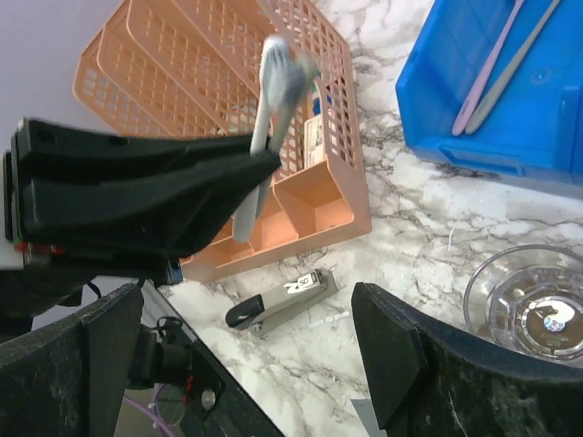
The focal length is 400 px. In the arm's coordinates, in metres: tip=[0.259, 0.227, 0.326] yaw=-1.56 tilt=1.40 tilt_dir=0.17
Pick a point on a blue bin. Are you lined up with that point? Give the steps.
Blue bin: at (530, 137)
Where the gripper would land if lowered vertically: (486, 371)
Offset right in the image ≈ 0.095 m
Offset up in the image ≈ 0.208 m
Image right, in the arm's axes = (cos(yaw), sin(yaw)) = (cos(-1.56), sin(-1.56)) = (0.011, -1.000)
Image up, in the arm's axes = (-sin(yaw), cos(yaw)) = (1.000, 0.011)
Move = offset right × image right + offset up × image up = 0.095 × (0.011, -1.000) + 0.208 × (1.000, 0.011) = (0.209, -0.093) m
New position = tip + move = (0.259, 0.227) + (0.209, -0.093) = (0.468, 0.134) m
Length of the move = √(0.209² + (-0.093)²) = 0.229 m
Lined up (within 0.02 m)? 0.229 ≥ 0.02, so no
